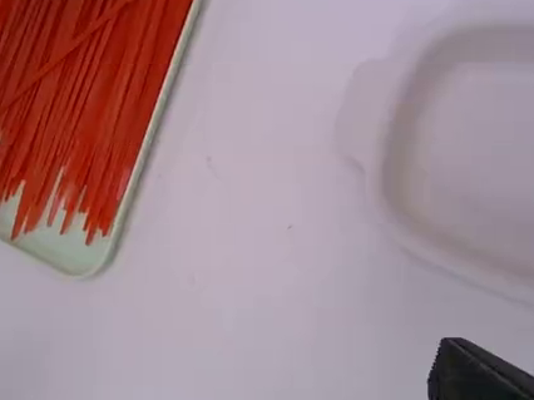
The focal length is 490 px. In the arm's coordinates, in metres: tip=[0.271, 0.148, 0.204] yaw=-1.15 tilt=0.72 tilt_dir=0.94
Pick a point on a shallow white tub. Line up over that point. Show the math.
Shallow white tub: pixel (497, 161)
Going straight down, the gripper lands at: (354, 299)
Gap right in the image: about 0.087 m
Gap up in the image: about 0.081 m
Image right, in the arm's axes = (cos(yaw), sin(yaw)) = (cos(-1.15), sin(-1.15)) = (0.408, -0.913)
Image up, in the arm's axes = (-sin(yaw), cos(yaw)) = (0.913, 0.408)
Move = gap right * image right + gap up * image up = 0.087 * (0.408, -0.913) + 0.081 * (0.913, 0.408) = (0.109, -0.046) m
Target = tip + move = (0.271, 0.148) + (0.109, -0.046) = (0.380, 0.102) m
Length of the move = sqrt(0.109^2 + (-0.046)^2) = 0.118 m
Lined up before moving (within 0.02 m)? 0.118 >= 0.02, so no
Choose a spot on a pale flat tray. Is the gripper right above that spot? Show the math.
Pale flat tray: pixel (64, 250)
Going straight down, the gripper lands at: (354, 299)
Gap right in the image: about -0.225 m
Gap up in the image: about 0.037 m
Image right, in the arm's axes = (cos(yaw), sin(yaw)) = (cos(-1.15), sin(-1.15)) = (0.408, -0.913)
Image up, in the arm's axes = (-sin(yaw), cos(yaw)) = (0.913, 0.408)
Move = gap right * image right + gap up * image up = -0.225 * (0.408, -0.913) + 0.037 * (0.913, 0.408) = (-0.058, 0.221) m
Target = tip + move = (0.271, 0.148) + (-0.058, 0.221) = (0.213, 0.369) m
Length of the move = sqrt((-0.058)^2 + 0.221^2) = 0.228 m
Lined up (within 0.02 m)? 0.228 >= 0.02, so no
